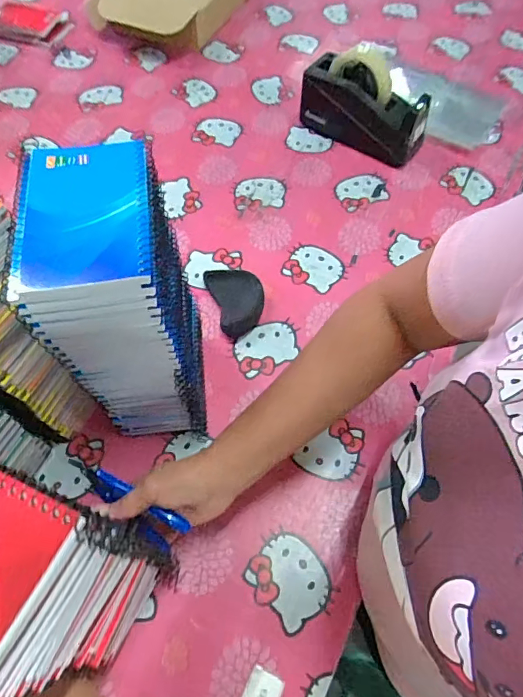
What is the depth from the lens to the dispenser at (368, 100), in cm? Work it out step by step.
Edge pixels: (303, 72), (426, 127)
Real span parallel to the image plane: about 20.9 cm
Span in the image = sqrt((426 - 303)^2 + (127 - 72)^2) = 135 px
Focal length: about 470 px
Depth = focal length * real span / span in the image = 470 * 20.9 / 135 = 72.8 cm
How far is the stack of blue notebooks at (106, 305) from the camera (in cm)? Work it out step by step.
Edge pixels: (98, 144), (126, 434)
Real span parallel to the image plane: about 27.4 cm
Span in the image = sqrt((126 - 98)^2 + (434 - 144)^2) = 291 px
Depth = focal length * real span / span in the image = 470 * 27.4 / 291 = 44.3 cm
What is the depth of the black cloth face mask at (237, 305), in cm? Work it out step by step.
Edge pixels: (234, 269), (234, 342)
Real span parallel to the image plane: about 9.5 cm
Span in the image = 342 - 269 = 73 px
Depth = focal length * real span / span in the image = 470 * 9.5 / 73 = 61.2 cm
